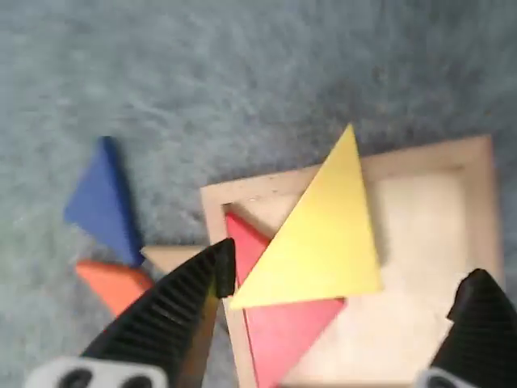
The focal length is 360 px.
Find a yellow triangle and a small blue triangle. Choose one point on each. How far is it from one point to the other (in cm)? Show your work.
Yellow triangle: pixel (320, 256), depth ≈ 15.9 cm
Small blue triangle: pixel (99, 205), depth ≈ 18.3 cm
Offset across the image ≈ 10.9 cm
Depth offset = 18.3 - 15.9 = 2.4 cm
Total distance = sqrt(offset across the image^2 + depth offset^2) = sqrt(10.9^2 + 2.4^2) = 11.2 cm
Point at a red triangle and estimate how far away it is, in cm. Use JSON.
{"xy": [283, 331], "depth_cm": 17.4}
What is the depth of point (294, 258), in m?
0.161
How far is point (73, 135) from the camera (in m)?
0.189
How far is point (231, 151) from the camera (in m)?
0.171
